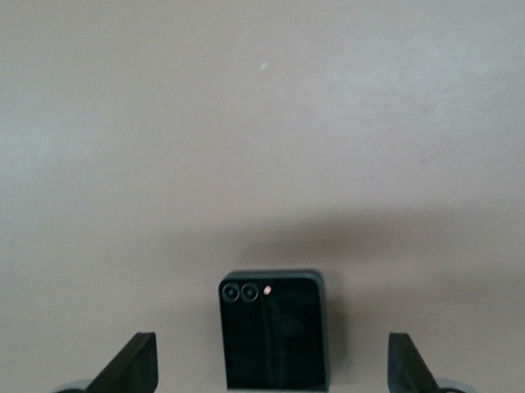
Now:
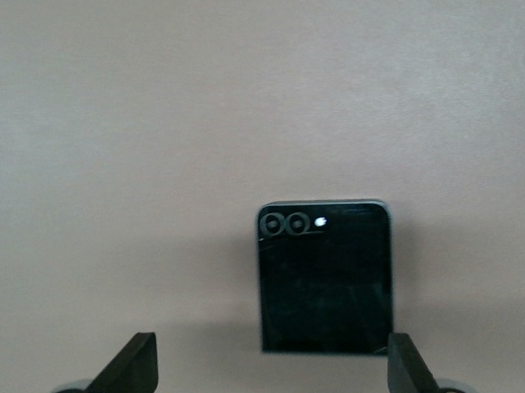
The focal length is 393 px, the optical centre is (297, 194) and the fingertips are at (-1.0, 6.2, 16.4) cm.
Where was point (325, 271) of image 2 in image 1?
[272, 328]
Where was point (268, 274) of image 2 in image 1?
[229, 330]
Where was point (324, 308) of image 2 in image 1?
[272, 356]
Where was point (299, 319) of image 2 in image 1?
[254, 364]
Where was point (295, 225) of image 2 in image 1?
[248, 294]
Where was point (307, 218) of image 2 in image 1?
[256, 288]
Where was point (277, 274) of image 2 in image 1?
[236, 330]
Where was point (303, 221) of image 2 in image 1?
[254, 291]
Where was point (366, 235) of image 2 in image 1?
[302, 302]
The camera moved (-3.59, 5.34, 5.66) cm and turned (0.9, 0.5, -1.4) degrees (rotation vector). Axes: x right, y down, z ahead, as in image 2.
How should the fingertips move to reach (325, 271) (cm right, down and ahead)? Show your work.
Match in image 1: (272, 328)
Lens distortion: small
With the camera's turn undone = (272, 328) rotated by (-0.9, -0.5, 1.4) degrees = (265, 334)
Shift in y = 334 − 271 = 63 px
Pixels from centre = 334 − 194 = 140 px
Depth = (focal length × move down − pixels from centre × move ahead) ÷ shift = (393 × 5.34 − 140 × 5.66) ÷ 63 = (2098.62 − 792.4) ÷ 63 = 1306.22 ÷ 63 = 20.7 cm
Right of the camera = (x − centre x) × depth ÷ focal length = (325 − 297) × 20.7 ÷ 393 = 1.5 cm
Down from the camera = (y − centre y) × depth ÷ focal length = (271 − 194) × 20.7 ÷ 393 = 4.1 cm
Offset = (right, down, depth) − fingertips = (1.5, 4.1, 20.7) − (-1.0, 6.2, 16.4) = (2.5, -2.1, 4.3) cm
Between the fingers? no
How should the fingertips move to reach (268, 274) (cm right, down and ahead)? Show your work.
Match in image 1: (229, 330)
Lens distortion: small
With the camera's turn undone = (229, 330) rotated by (-0.9, -0.5, 1.4) degrees = (222, 335)
Shift in y = 335 − 274 = 61 px
Pixels from centre = 335 − 194 = 141 px
Depth = (focal length × move down − pixels from centre × move ahead) ÷ shift = (393 × 5.34 − 141 × 5.66) ÷ 61 = (2098.62 − 798.06) ÷ 61 = 1300.56 ÷ 61 = 21.3 cm
Right of the camera = (x − centre x) × depth ÷ focal length = (268 − 297) × 21.3 ÷ 393 = -1.6 cm
Down from the camera = (y − centre y) × depth ÷ focal length = (274 − 194) × 21.3 ÷ 393 = 4.3 cm
Offset = (right, down, depth) − fingertips = (-1.6, 4.3, 21.3) − (-1.0, 6.2, 16.4) = (-0.6, -1.9, 4.9) cm
Between the fingers? no
